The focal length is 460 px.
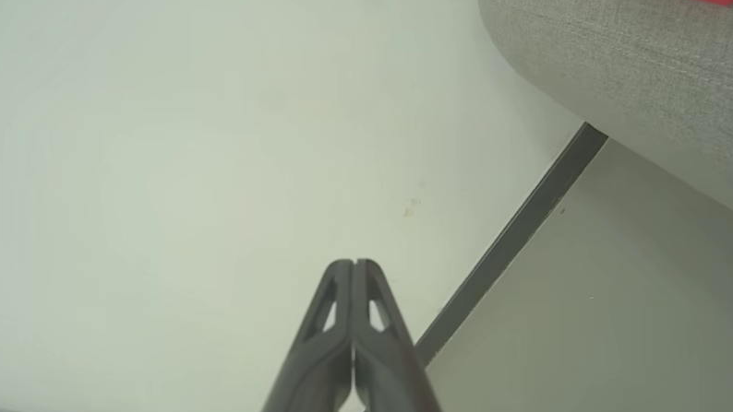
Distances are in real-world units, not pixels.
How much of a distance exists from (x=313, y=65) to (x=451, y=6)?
0.173 m

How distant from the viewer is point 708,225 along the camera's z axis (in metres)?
0.488

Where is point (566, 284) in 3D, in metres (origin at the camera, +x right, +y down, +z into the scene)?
(0.288, 0.112, 0.633)

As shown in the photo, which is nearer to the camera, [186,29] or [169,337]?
[186,29]

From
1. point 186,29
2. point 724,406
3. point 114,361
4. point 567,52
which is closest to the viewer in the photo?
point 567,52

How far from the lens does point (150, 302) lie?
0.683 meters

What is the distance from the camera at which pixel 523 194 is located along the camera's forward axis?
27.18 inches

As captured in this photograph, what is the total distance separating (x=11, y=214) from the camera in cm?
57.9

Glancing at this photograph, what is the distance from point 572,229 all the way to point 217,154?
51.4 cm

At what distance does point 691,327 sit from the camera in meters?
0.460

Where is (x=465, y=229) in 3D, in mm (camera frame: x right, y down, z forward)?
(156, 37, 705)

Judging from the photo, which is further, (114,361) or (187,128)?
(114,361)

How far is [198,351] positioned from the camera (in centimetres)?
74.6

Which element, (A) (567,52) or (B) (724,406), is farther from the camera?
(B) (724,406)

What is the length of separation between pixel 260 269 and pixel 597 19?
55.0cm

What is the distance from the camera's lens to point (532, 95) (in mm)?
612

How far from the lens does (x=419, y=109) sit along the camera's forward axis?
599 mm

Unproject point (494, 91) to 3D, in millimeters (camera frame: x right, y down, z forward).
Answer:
(166, -148, 601)

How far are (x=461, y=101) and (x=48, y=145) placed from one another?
1.680 feet

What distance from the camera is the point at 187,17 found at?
509 millimetres

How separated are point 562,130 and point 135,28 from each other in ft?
1.801

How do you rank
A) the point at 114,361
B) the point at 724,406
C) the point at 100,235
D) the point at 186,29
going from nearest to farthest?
the point at 724,406, the point at 186,29, the point at 100,235, the point at 114,361

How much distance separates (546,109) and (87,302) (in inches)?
28.54
